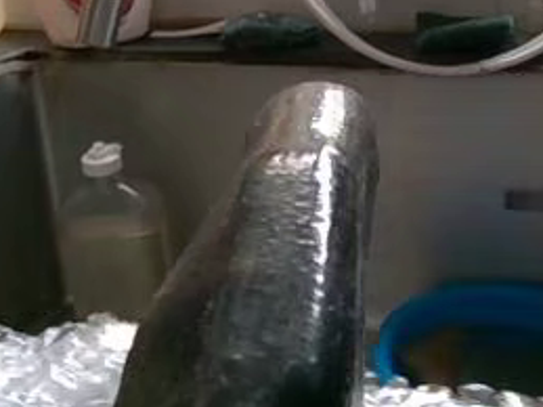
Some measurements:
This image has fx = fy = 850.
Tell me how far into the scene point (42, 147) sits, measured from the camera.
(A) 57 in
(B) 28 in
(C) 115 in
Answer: B
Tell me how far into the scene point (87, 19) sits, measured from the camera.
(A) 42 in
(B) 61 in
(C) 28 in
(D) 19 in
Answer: D
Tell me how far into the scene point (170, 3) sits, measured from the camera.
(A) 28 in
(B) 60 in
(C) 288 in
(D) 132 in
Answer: A
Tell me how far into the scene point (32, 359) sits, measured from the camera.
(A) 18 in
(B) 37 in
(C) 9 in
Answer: C
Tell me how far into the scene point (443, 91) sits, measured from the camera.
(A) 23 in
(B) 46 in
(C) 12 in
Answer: A
